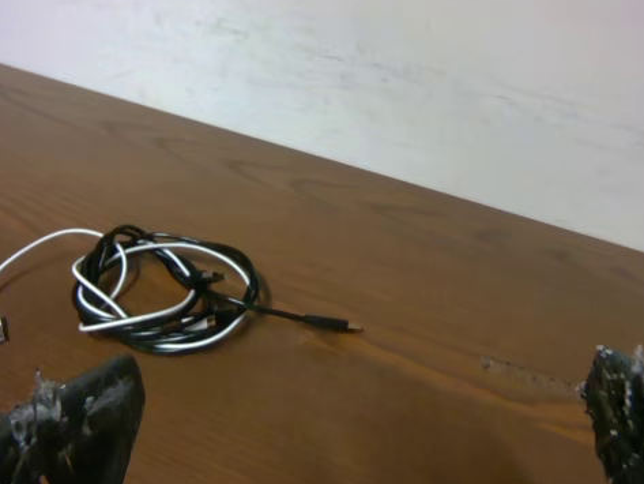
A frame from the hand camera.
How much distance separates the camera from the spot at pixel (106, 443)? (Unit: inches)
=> roughly 3.4 inches
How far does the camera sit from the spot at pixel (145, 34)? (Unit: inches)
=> roughly 25.1 inches
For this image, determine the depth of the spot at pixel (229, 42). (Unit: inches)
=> roughly 23.4 inches
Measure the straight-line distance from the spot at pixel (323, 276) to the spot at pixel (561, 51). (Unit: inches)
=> roughly 14.0 inches
